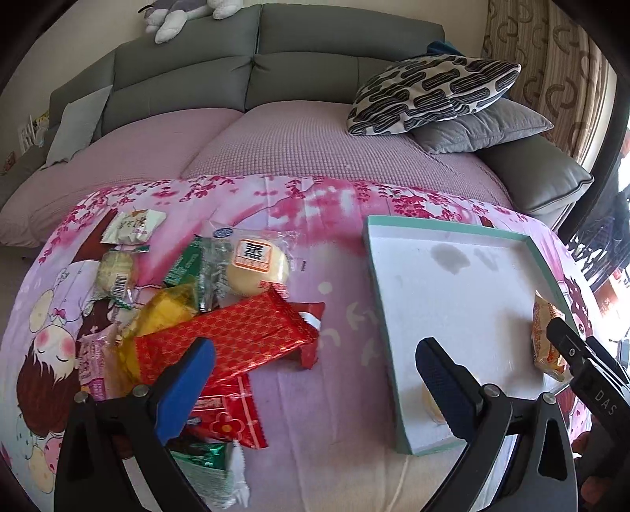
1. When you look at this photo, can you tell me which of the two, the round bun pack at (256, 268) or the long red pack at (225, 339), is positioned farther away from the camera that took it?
The round bun pack.
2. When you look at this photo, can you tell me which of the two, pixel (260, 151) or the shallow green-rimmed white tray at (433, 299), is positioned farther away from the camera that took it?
Pixel (260, 151).
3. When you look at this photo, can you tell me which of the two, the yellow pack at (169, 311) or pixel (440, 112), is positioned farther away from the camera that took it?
Pixel (440, 112).
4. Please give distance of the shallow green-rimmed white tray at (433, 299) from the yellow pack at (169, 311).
0.24 m.
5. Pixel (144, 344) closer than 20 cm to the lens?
Yes.
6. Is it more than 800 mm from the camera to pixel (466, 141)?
No.
